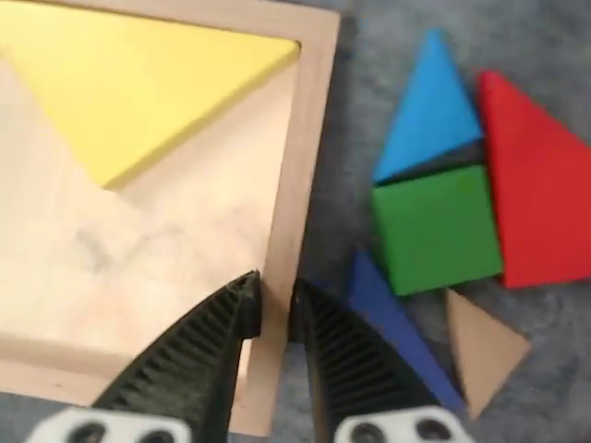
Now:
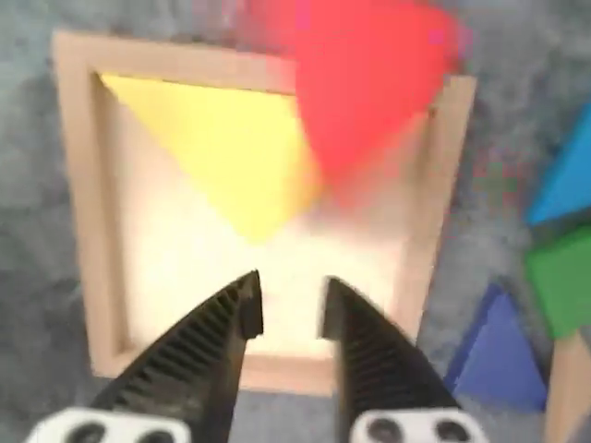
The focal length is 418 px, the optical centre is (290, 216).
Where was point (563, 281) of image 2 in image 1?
[417, 231]
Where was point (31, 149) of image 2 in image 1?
out of view
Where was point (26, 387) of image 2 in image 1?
out of view
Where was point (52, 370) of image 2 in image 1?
out of view
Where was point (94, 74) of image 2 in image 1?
out of view
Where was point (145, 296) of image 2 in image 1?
out of view
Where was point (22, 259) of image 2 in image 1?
out of view
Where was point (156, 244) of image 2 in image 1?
out of view
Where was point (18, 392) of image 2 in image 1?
out of view
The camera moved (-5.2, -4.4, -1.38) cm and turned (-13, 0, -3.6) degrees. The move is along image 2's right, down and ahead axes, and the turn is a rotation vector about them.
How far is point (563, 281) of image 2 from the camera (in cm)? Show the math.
In image 1: (417, 231)
Lens distortion: small
With the camera's turn undone = (417, 231) rotated by (13, 0, 3.6) degrees = (421, 143)
Disparity in x = 421 - 563 = -142 px
Pixels from centre = 421 - 290 = 131 px
Depth = (focal length * move right - pixels from centre * move ahead) / disparity = (418 * (-5.2) - 131 * (-1.38)) / (-142) = (-2173.6 - (-180.78)) / (-142) = -1992.82 / (-142) = 14.0 cm
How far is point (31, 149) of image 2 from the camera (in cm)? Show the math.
In image 1: out of view, so can't triangulate
Depth by eye ≈ 14.1 cm
